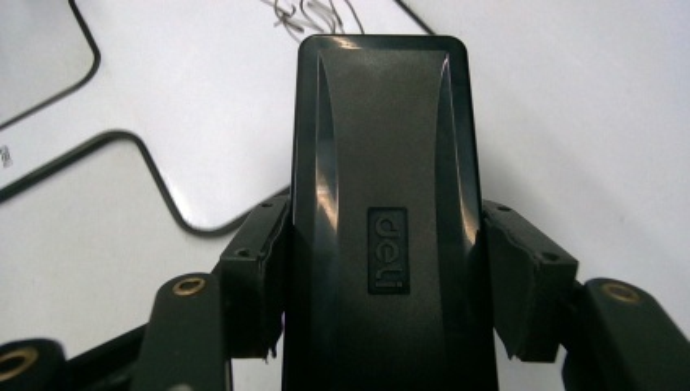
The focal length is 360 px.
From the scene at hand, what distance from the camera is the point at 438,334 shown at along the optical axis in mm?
71

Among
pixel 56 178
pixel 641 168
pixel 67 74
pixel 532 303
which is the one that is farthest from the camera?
pixel 67 74

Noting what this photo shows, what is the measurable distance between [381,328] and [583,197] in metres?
0.133

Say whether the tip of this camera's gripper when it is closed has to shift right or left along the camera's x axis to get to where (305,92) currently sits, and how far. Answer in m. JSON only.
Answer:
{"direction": "left", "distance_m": 0.018}

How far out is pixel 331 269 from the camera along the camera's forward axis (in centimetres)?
7.5

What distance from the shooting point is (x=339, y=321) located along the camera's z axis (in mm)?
72

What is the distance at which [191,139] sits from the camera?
179 millimetres

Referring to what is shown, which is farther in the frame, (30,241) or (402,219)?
(30,241)

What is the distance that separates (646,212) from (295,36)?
19.1 centimetres

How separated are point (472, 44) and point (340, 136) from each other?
0.477 ft

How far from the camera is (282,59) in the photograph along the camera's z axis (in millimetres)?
192

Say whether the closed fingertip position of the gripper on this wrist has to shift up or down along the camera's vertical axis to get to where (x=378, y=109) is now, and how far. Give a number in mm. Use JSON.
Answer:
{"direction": "up", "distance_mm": 27}

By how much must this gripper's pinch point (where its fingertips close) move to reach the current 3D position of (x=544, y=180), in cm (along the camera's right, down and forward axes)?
(8.2, -1.4, 4.8)

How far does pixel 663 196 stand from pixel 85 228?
26.6cm

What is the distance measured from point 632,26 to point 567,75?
5.0cm

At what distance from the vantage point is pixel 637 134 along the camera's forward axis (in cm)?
16.6

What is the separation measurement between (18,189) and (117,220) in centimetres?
5.8

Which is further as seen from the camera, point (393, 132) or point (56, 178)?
point (56, 178)

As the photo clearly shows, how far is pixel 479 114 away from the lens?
6.89 inches

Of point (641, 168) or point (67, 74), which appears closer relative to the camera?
point (641, 168)

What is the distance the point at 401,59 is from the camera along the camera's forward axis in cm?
8.5

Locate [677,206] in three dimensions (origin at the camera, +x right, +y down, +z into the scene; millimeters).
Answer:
(144, 5, 152)

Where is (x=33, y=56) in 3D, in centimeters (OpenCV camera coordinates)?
(-18.7, -8.4, 21.2)

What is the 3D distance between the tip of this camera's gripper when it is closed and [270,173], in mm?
73

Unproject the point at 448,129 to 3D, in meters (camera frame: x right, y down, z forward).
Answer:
(0.024, -0.015, 0.081)

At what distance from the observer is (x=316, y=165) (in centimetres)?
8.1

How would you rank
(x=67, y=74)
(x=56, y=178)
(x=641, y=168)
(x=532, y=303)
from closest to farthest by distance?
(x=532, y=303)
(x=641, y=168)
(x=56, y=178)
(x=67, y=74)
